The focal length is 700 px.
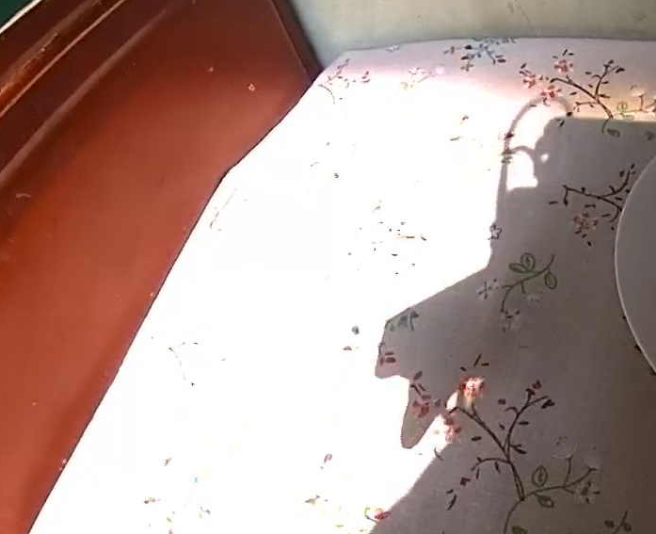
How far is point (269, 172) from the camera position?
408mm

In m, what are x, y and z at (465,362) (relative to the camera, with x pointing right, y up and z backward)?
(0.054, -0.037, -0.270)

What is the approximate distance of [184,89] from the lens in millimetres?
389

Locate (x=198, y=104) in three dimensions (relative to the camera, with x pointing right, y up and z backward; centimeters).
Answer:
(-7.7, 9.6, -39.9)

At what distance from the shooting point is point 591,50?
1.186 feet

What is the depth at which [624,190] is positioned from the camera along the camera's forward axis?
294mm

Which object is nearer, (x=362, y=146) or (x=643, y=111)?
(x=643, y=111)

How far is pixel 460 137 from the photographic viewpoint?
0.36 m

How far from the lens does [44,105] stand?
313mm

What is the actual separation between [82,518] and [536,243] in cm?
23.8

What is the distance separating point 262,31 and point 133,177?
136 millimetres

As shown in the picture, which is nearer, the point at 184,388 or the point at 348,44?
the point at 184,388

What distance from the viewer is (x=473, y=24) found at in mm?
412

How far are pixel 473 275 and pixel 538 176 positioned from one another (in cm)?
6.3

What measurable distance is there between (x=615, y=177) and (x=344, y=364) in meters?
0.15

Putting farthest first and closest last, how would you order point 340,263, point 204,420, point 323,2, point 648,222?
1. point 323,2
2. point 340,263
3. point 204,420
4. point 648,222

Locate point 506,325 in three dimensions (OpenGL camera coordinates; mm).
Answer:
(71, -22, -272)

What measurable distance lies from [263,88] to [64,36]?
0.528ft

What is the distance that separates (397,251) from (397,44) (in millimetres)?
185

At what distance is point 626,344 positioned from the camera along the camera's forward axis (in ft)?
0.81

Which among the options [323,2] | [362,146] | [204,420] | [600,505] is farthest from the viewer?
[323,2]

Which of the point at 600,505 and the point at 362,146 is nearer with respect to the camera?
the point at 600,505

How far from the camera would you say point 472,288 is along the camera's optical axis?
0.29 m
